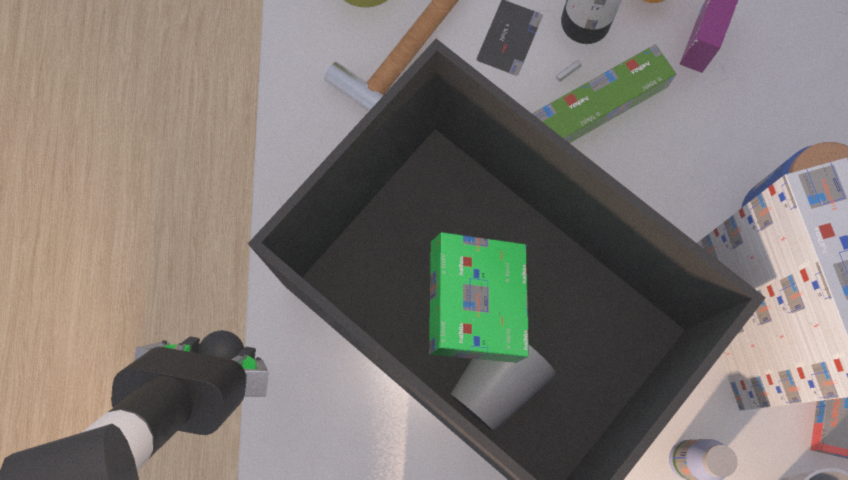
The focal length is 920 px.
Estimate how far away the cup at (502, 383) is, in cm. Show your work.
True size ≈ 6.2 cm
Opposite edges: (482, 360), (522, 404)
Size in pixels = sqrt((522 - 482)^2 + (404 - 360)^2) = 59 px
Depth = focal length * true size / size in pixels = 920 * 6.2 / 59 = 96.7 cm
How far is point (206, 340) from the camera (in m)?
0.83
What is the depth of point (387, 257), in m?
1.04
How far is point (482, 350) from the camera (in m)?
0.89
